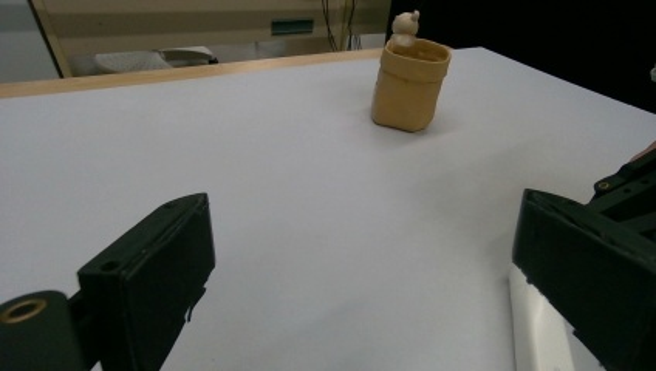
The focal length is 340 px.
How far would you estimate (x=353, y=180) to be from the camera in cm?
28.0

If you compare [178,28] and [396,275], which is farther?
[178,28]

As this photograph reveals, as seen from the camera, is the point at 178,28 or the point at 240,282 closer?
the point at 240,282

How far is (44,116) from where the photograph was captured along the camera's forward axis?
0.30m

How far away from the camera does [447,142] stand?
0.34m

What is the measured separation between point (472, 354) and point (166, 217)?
0.17 metres

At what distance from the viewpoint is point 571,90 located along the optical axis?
1.666 ft

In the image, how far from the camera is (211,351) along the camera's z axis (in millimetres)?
162

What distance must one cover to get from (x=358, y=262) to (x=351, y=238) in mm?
19

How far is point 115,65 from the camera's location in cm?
153.2

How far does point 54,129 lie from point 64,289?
7.22 inches

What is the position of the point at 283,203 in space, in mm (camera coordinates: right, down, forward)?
(-33, 13, 250)

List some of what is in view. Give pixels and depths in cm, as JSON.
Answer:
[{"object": "tube", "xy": [534, 340], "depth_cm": 16.9}, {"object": "cup", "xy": [407, 85], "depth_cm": 32.0}]

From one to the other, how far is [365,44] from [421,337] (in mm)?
1686

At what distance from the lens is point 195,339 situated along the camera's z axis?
166 mm

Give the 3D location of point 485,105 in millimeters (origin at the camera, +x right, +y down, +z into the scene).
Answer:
(202, -103, 430)

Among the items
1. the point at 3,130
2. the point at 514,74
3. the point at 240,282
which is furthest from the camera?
the point at 514,74

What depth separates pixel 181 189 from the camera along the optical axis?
25.0 cm
